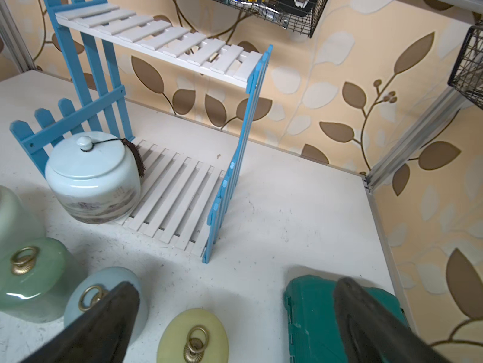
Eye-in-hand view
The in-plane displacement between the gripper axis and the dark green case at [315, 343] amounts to 114mm right and 231mm down.
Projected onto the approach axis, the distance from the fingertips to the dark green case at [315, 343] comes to 95mm.
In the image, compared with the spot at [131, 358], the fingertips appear higher.
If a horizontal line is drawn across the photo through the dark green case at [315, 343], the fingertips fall above it.
